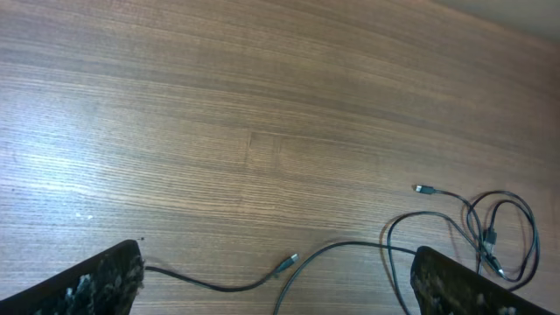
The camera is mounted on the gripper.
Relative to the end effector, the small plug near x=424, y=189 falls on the right.
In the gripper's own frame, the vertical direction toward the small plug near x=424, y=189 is down.
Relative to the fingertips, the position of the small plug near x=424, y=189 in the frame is higher.
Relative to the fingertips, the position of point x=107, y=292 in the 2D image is lower.
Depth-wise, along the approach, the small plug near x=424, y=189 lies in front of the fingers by 248mm.
